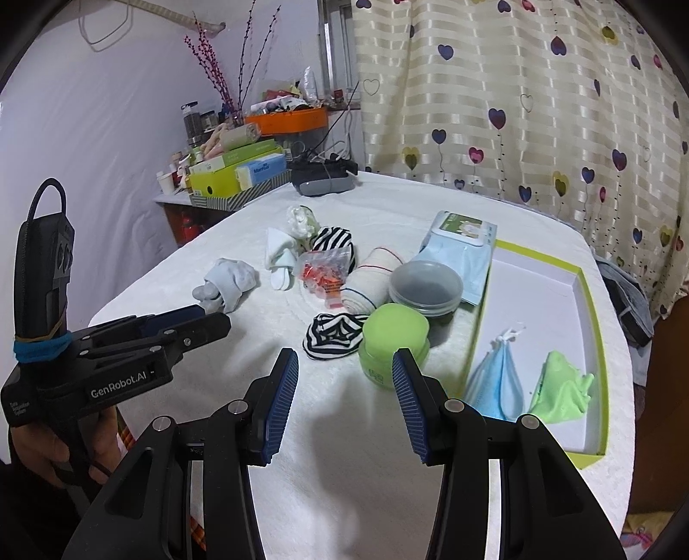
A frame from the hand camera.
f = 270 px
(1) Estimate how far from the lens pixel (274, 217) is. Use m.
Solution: Roughly 0.514 metres from the viewpoint.
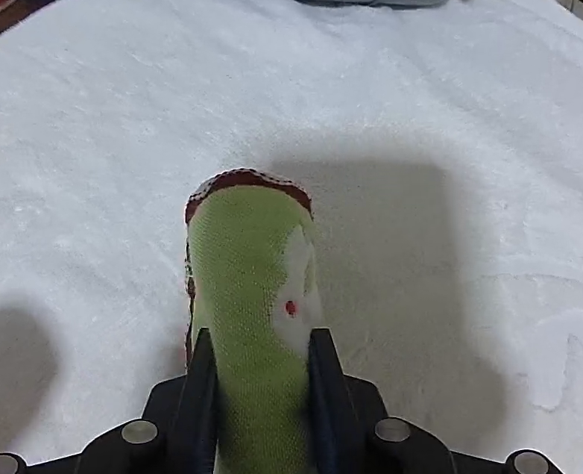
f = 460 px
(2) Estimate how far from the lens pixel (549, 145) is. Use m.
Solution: Roughly 0.222 metres from the viewpoint.
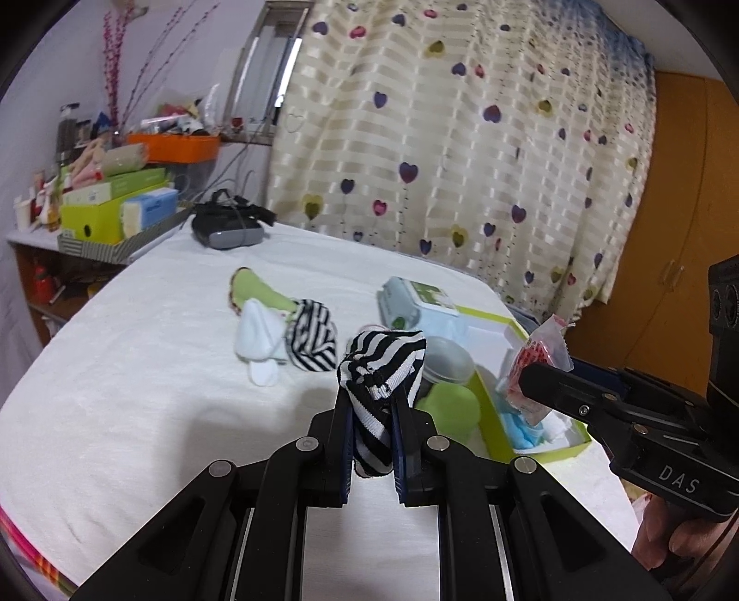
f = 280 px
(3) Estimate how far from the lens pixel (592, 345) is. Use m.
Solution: Roughly 0.891 metres from the viewpoint.
